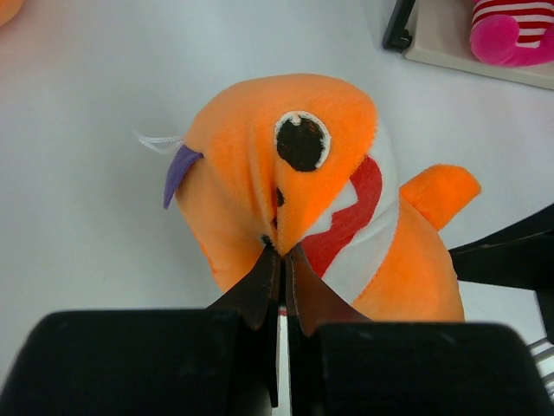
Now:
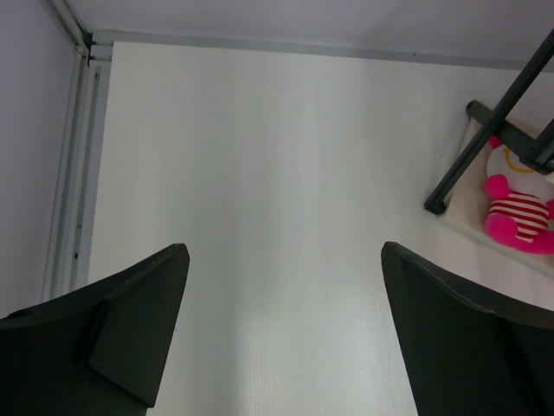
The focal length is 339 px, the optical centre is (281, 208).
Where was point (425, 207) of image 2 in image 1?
[384, 46]
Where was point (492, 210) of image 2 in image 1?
[476, 18]
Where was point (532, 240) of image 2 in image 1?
[539, 43]
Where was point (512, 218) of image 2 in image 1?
[510, 17]
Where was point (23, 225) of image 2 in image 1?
out of view
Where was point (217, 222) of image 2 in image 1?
[104, 153]
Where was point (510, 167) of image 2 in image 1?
out of view
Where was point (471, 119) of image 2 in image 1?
out of view
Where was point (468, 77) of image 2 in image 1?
out of view
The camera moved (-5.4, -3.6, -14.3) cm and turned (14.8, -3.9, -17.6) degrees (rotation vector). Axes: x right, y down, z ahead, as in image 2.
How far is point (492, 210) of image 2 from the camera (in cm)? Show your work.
Same point in image 1: (476, 18)
Lens distortion: small
With the camera's turn undone = (476, 18) rotated by (-14.8, 3.9, 17.6) degrees = (525, 179)
Shift in x = 525 - 492 = 33 px
Pixels from centre = 525 - 281 = 244 px
Depth = (focal length · move right - pixels from centre · move ahead) / shift = (339 · (-5.4) - 244 · (-14.3)) / 33 = (-1830.6 - (-3489.2)) / 33 = 1658.6 / 33 = 50.3 cm
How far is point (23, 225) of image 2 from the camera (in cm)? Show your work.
Same point in image 1: out of view, so can't triangulate
Estimated depth ≈ 45.4 cm
